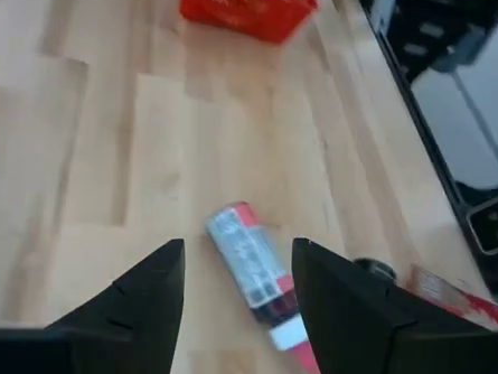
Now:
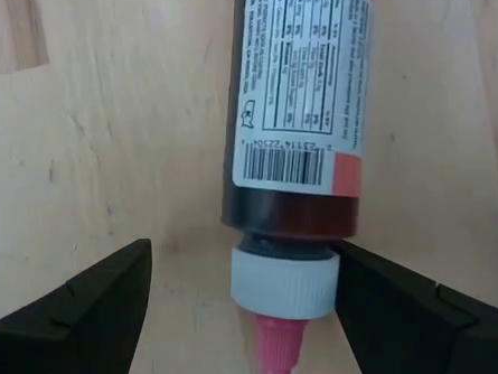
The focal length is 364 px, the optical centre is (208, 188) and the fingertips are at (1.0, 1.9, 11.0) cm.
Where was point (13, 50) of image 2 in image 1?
[112, 210]
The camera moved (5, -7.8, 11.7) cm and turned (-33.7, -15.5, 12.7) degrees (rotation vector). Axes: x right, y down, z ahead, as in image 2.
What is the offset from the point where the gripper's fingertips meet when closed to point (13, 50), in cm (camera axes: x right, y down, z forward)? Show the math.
Same point in image 1: (112, 210)
Lens distortion: small
Corrected for the turn = (112, 210) rotated by (33.7, 15.5, -12.7) degrees = (190, -7)
Disparity in x = 190 - 13 = 177 px
Pixels from centre = 190 - 208 = -18 px
Depth = (focal length * move right - pixels from centre * move ahead) / disparity = (364 * 5 - (-18) * 11.7) / 177 = (1820 - (-210.6)) / 177 = 2030.6 / 177 = 11.5 cm
Right of the camera = (x - centre x) * depth / focal length = (13 - 208) * 11.5 / 364 = -6.2 cm
Down from the camera = (y - centre y) * depth / focal length = (50 - 188) * 11.5 / 364 = -4.4 cm
From the fingertips = (right, down, depth) - fingertips = (-6.2, -4.4, 11.5) - (1.0, 1.9, 11.0) = (-7.2, -6.3, 0.5) cm
Between the fingers? no
